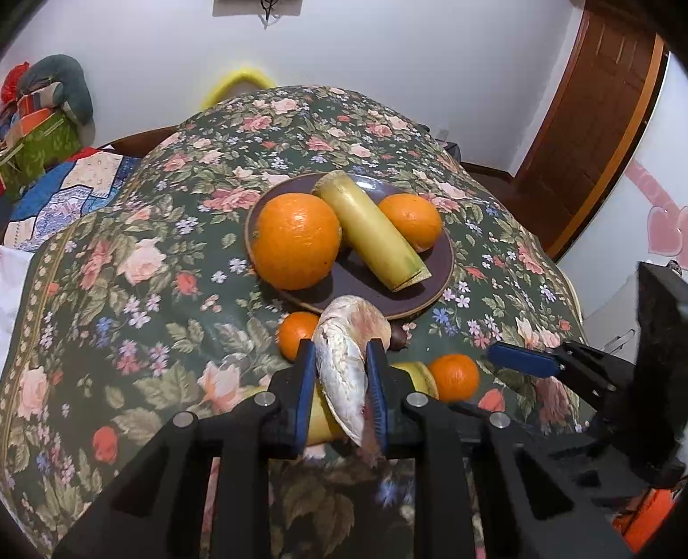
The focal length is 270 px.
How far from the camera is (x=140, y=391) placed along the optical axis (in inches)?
4.76

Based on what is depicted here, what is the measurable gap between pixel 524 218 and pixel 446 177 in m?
1.705

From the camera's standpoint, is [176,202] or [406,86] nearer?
[176,202]

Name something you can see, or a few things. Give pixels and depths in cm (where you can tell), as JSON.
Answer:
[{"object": "floral tablecloth", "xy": [120, 268], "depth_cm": 16.6}, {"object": "dark plate", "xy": [435, 277]}, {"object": "pale pinkish pomelo segment", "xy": [347, 361], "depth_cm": 10.7}, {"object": "yellow-green cut stalk", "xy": [371, 230], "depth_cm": 20.1}]

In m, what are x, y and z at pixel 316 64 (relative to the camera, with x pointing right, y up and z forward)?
(-0.135, 1.078, 1.052)

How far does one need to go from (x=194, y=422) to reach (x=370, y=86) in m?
1.603

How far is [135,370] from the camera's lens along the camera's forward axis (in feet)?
0.421

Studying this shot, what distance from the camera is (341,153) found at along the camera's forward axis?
41.5 centimetres

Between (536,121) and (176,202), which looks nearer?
(176,202)

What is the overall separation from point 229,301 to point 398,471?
0.159 m

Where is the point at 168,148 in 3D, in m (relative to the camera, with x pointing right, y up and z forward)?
(-0.347, 0.260, 0.413)

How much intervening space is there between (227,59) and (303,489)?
4.898 ft

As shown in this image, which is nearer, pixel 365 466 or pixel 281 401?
pixel 281 401

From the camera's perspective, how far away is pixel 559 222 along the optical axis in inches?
59.20

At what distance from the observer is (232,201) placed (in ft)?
0.887

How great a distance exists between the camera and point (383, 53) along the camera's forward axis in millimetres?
1060

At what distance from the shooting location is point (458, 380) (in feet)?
0.499

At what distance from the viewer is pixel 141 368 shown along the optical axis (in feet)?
0.432
